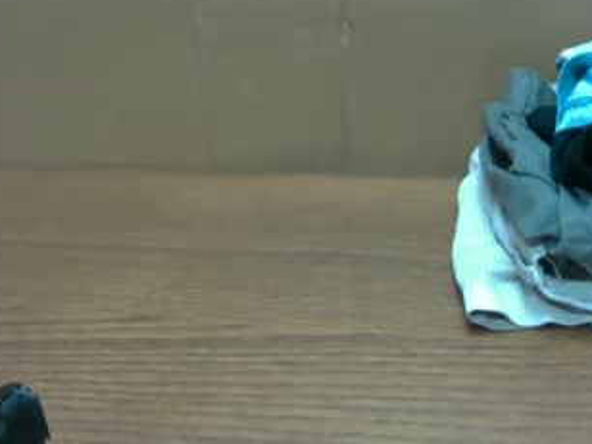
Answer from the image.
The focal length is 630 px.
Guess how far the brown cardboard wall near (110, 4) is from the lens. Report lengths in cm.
approx. 63.1cm
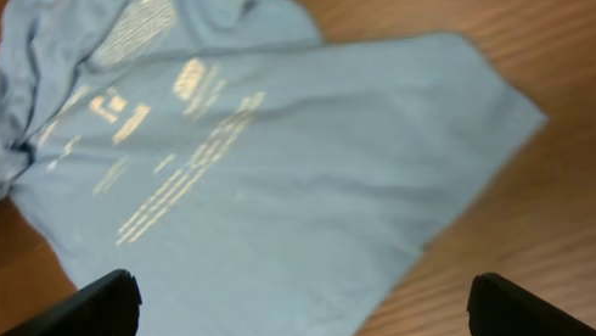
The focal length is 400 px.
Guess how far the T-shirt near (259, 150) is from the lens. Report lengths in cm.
approx. 35.6cm
